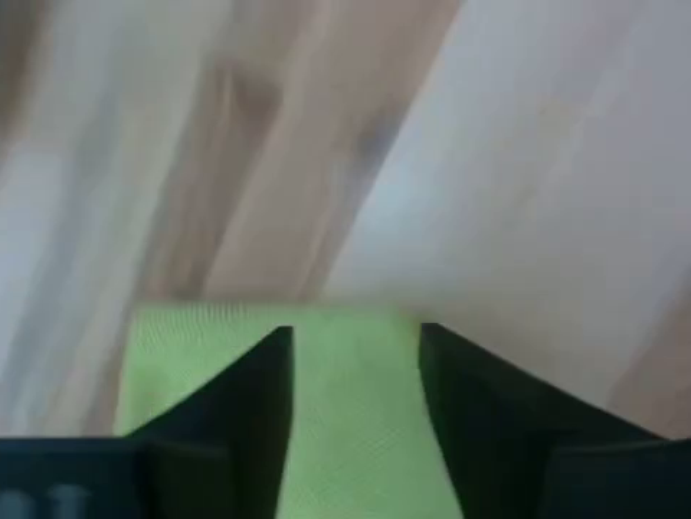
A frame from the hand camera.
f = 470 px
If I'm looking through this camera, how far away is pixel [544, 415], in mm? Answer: 65 millimeters or so.
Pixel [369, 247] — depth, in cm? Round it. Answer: 16 centimeters or so.
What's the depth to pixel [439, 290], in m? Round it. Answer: I'd estimate 0.15 meters.
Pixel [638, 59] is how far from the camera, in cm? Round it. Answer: 13 centimeters or so.
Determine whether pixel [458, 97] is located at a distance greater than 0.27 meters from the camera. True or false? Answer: False
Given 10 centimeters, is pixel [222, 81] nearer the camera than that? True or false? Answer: False
